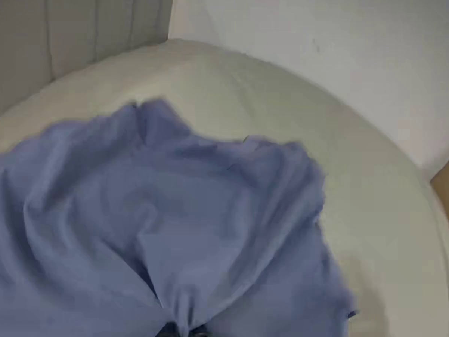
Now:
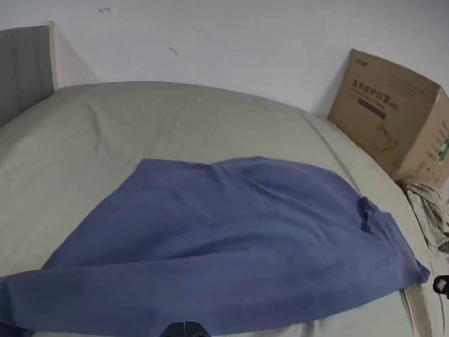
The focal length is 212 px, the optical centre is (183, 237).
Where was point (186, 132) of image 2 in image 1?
[348, 168]
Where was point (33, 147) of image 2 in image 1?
hidden
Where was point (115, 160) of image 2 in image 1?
hidden
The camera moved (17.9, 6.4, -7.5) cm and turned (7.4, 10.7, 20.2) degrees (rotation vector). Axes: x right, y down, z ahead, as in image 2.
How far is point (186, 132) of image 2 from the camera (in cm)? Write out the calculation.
Same point in image 1: (348, 168)
Lens distortion: too large to triangulate
Depth by eye ~ 43.8 cm
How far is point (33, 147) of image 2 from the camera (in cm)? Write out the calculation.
Same point in image 1: hidden, so can't triangulate
Depth by eye ~ 36.0 cm
